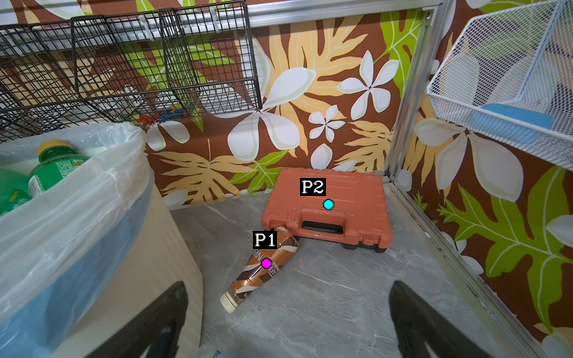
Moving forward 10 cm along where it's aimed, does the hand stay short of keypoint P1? Yes
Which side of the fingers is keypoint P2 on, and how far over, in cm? Right 9.8 cm
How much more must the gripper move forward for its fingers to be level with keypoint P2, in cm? 31.1 cm
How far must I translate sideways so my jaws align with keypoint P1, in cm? Left 3.2 cm
